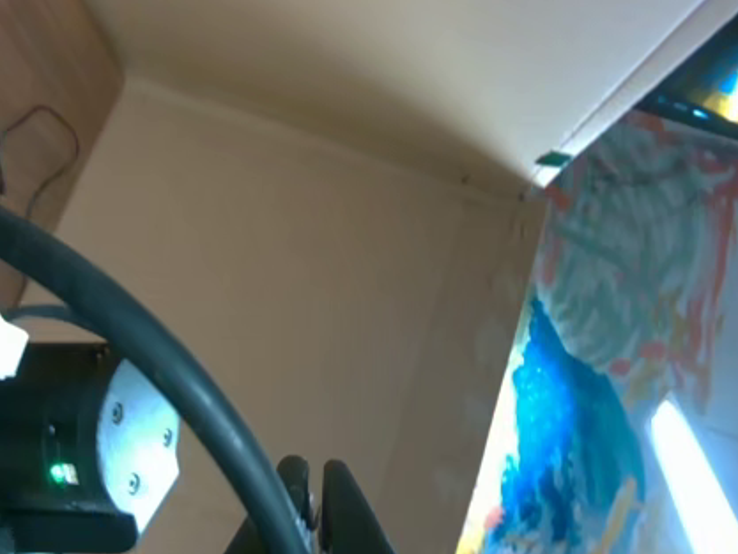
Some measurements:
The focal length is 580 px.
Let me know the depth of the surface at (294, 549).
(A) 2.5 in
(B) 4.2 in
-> (A)
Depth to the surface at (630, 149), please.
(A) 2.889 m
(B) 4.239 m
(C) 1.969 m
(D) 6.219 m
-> (A)
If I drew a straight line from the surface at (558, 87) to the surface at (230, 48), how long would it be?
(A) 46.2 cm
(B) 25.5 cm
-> (A)
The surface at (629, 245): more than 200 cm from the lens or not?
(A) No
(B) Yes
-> (B)
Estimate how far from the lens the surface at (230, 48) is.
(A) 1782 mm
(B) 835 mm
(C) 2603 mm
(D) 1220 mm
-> (B)
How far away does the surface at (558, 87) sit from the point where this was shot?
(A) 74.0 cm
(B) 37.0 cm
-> (A)
